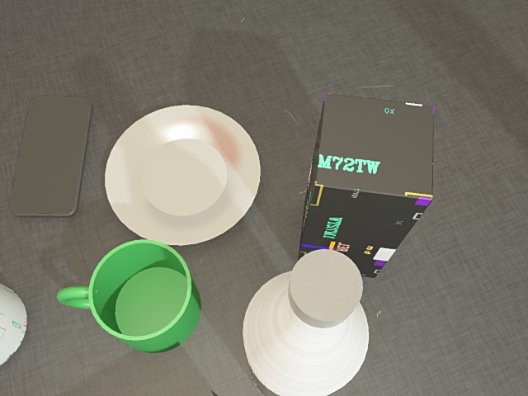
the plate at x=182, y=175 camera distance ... 57 centimetres.
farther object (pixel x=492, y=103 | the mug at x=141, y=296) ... Pixel x=492, y=103.
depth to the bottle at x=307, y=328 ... 25 centimetres.
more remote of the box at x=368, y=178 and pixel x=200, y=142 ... Pixel x=200, y=142.
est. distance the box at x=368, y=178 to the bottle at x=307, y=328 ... 14 centimetres.
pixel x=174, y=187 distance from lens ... 57 centimetres.
